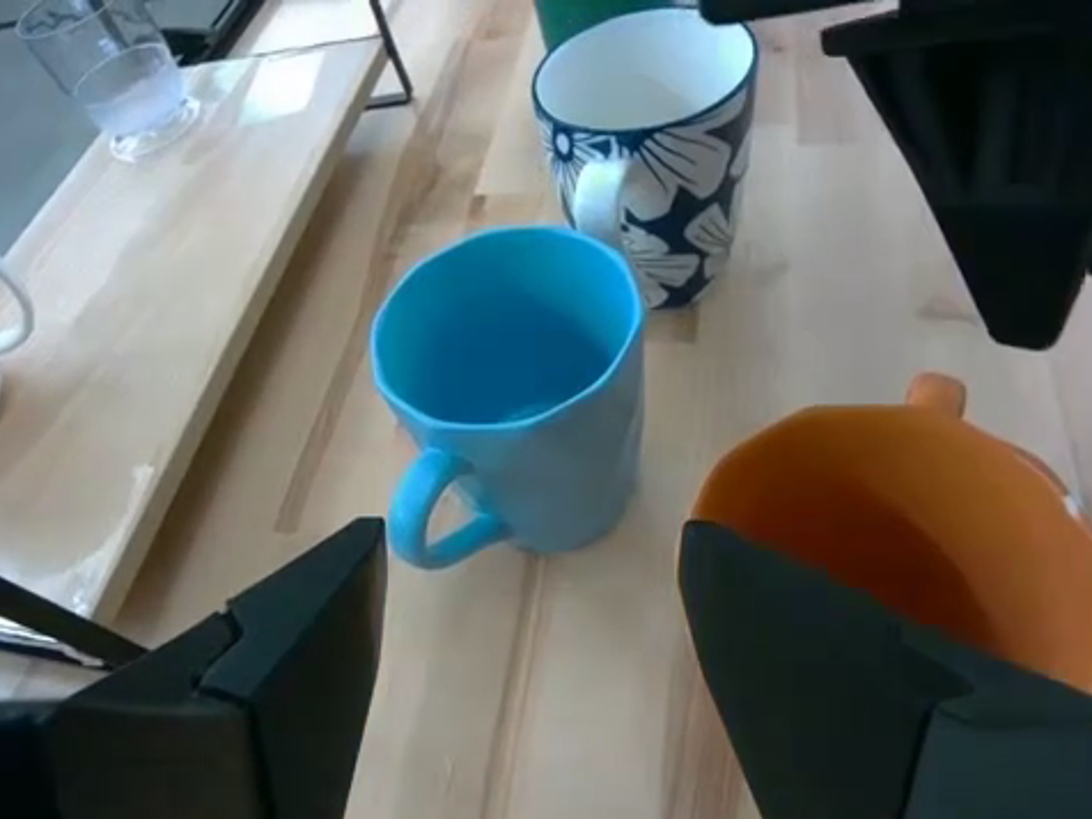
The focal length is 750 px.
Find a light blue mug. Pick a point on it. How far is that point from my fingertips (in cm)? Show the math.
Where the fingertips would meet: pixel (536, 549), depth ≈ 11.0 cm
Light blue mug: pixel (517, 393), depth ≈ 31.3 cm
Forward = object depth - fingertip depth = 31.3 - 11.0 = 20.3 cm
Right of the fingertips ≈ 1.1 cm
Down from the fingertips ≈ -3.0 cm
Total distance = √(forward² + right² + down²) = √(20.3² + 1.1² + (-3.0)²) = 20.5 cm
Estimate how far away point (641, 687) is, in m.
0.254
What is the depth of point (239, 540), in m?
0.333
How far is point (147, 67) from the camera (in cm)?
45.2
